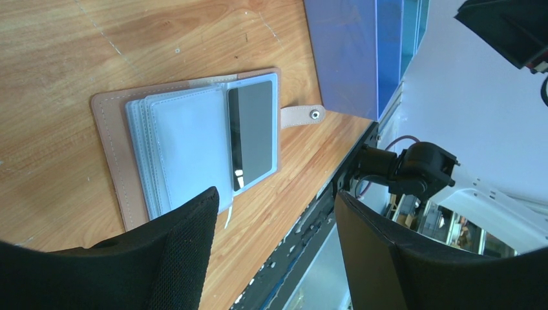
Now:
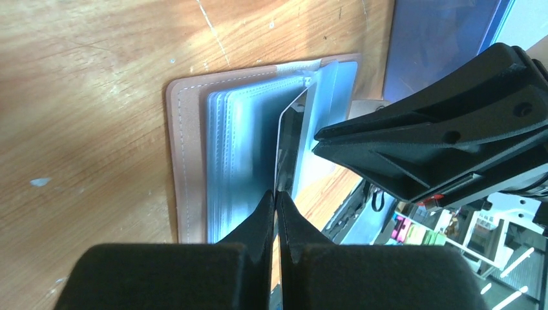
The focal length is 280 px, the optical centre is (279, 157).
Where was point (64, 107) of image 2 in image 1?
[9, 111]
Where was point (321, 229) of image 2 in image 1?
[288, 232]
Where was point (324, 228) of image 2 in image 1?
[293, 232]
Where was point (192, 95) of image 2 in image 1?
[113, 104]
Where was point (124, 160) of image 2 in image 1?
[62, 151]
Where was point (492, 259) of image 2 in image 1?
hidden
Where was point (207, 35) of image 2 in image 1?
[119, 60]
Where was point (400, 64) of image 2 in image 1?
[327, 74]
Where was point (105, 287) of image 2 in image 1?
on the gripper
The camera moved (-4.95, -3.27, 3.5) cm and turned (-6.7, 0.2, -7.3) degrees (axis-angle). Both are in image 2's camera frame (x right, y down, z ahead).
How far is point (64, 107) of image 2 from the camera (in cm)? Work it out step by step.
Match in image 1: (9, 111)
Lens distortion: small
With the camera's turn undone = (9, 111) rotated by (6.7, -0.2, 7.3) degrees = (8, 41)
Parallax in y = 41 - 107 = -66 px
Pixels from centre = 41 - 157 = -116 px
Depth = (focal length * move down - pixels from centre * move ahead) / parallax = (280 * (-3.27) - (-116) * 3.5) / (-66) = (-915.6 - (-406)) / (-66) = -509.6 / (-66) = 7.7 cm
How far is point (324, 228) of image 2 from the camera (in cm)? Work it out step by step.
Match in image 1: (293, 232)
Lens distortion: small
With the camera's turn undone = (293, 232) rotated by (6.7, -0.2, 7.3) degrees = (284, 199)
Parallax in x = 284 - 324 = -40 px
Pixels from centre = 284 - 279 = 5 px
Depth = (focal length * move right - pixels from centre * move ahead) / parallax = (280 * (-4.95) - 5 * 3.5) / (-40) = (-1386 - 17.5) / (-40) = -1403.5 / (-40) = 35.1 cm
